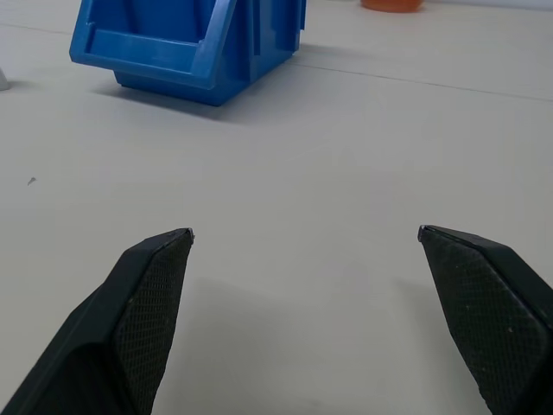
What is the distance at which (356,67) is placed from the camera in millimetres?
314

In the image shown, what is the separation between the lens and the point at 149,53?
0.736 feet

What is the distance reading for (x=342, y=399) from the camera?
3.81 inches

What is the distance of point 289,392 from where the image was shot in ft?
0.316

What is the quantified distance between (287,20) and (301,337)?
0.889 ft

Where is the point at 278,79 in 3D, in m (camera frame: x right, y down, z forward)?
(0.005, -0.110, 0.290)

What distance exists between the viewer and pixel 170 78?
22.1cm

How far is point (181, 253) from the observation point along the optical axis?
9.2 centimetres

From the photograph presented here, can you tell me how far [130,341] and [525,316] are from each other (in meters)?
0.071

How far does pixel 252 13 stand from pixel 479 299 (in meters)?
0.221

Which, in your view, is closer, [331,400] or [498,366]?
[498,366]

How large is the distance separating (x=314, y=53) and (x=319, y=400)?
327mm

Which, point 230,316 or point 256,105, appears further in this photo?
point 256,105

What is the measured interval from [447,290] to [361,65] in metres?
0.283

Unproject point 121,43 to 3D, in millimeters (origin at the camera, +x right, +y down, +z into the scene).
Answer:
(-103, -112, 230)

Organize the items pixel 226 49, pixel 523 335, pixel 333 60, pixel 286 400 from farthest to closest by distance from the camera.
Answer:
pixel 333 60, pixel 226 49, pixel 286 400, pixel 523 335

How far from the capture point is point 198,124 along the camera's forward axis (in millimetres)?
229

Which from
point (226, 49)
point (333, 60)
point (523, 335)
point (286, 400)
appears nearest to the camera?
point (523, 335)

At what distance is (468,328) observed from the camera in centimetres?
7.7

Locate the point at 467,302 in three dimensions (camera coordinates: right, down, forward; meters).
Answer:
(0.044, 0.021, 0.077)

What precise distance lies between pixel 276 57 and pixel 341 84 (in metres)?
0.062

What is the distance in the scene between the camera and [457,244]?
0.272 feet

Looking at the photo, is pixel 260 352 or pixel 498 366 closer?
pixel 498 366
